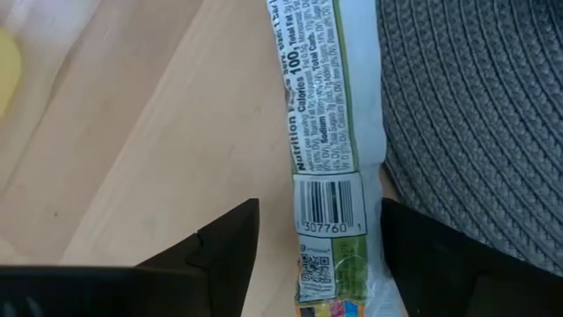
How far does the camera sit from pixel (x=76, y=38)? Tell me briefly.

13.0 centimeters.

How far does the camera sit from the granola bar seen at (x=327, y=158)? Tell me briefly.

9.4 centimeters.

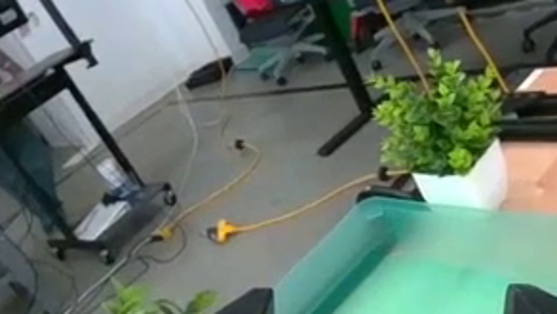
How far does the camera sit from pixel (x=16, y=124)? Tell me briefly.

340.6 centimeters.

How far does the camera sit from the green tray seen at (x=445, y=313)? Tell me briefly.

51.6 centimeters.

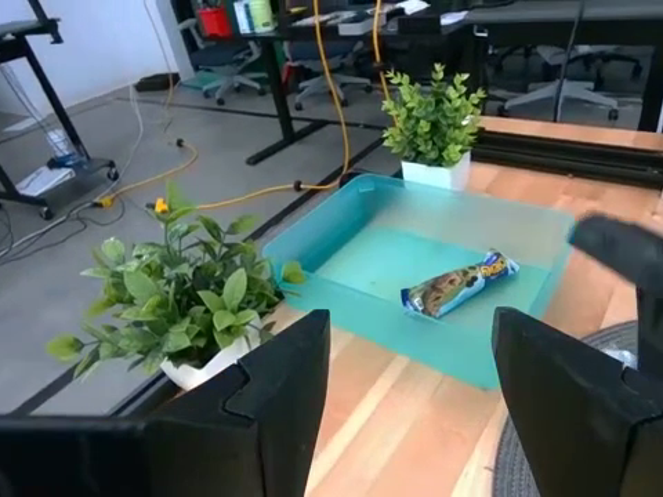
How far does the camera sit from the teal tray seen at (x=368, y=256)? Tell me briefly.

52.3 centimeters.

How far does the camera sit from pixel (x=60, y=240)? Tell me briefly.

257.6 centimeters.

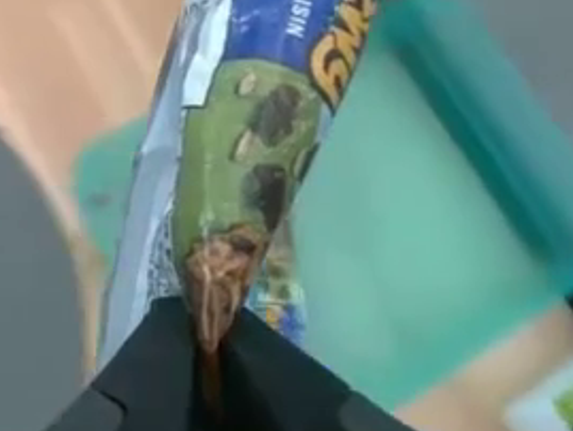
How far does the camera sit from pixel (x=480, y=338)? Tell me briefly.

40.7 centimeters.

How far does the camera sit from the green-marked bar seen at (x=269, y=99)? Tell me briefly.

10.0 centimeters.

